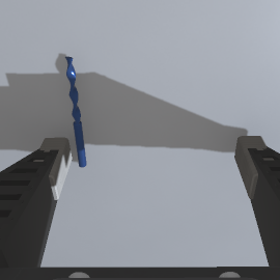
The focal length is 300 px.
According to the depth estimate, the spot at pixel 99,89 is 11.5 cm from the camera.
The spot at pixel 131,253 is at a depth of 17.6 cm.
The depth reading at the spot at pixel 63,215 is 15.9 cm.
